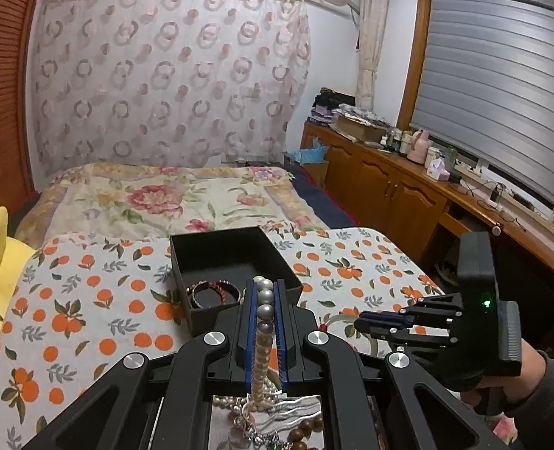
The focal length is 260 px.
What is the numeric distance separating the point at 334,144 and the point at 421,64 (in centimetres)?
106.5

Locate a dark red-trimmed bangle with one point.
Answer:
(215, 294)

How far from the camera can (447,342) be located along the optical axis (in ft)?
0.576

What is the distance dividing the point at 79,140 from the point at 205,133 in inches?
42.16

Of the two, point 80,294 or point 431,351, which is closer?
point 431,351

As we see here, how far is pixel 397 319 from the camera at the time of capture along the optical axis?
238 millimetres

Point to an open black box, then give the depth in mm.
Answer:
[224,252], 366 mm

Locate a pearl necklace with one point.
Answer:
(265,341)

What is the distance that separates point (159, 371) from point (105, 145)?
2.169 meters

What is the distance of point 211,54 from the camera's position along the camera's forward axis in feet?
5.496

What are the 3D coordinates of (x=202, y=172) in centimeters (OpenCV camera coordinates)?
(-40.7, -28.5, 136.7)

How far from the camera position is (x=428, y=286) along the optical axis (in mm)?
423

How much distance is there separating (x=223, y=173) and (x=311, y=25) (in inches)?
65.42

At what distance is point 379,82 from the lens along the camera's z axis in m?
1.943

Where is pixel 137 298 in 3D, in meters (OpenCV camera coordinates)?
(-0.175, 0.093, 0.286)

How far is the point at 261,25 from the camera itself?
1.670 m

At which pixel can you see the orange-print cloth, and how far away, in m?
(96, 316), 0.243 m

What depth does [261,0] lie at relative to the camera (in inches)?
60.81

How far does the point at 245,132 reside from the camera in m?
2.140

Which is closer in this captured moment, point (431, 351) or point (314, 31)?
point (431, 351)

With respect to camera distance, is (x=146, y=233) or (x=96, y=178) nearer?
(x=146, y=233)
